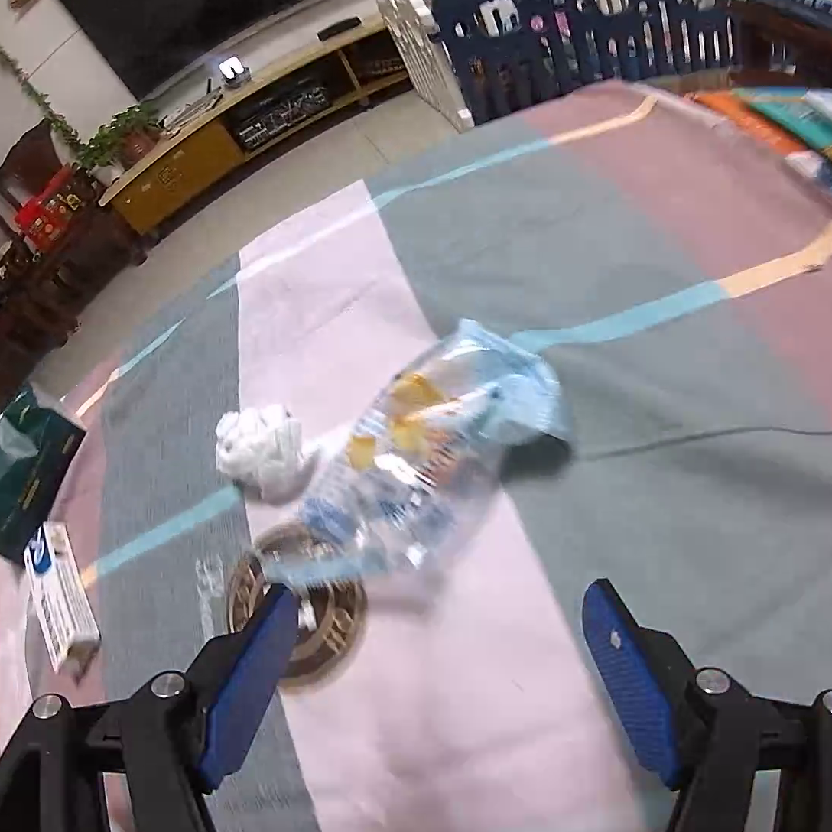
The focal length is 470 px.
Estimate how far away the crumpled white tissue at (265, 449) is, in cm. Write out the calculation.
Actual size ~ 5.0 cm
Edges: (265, 406), (265, 502)
Size in the image = 502 - 406 = 96 px
Depth = focal length * actual size / size in the image = 470 * 5.0 / 96 = 24.5 cm
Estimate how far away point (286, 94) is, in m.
1.469
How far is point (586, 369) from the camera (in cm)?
21.2
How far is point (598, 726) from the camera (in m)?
0.148
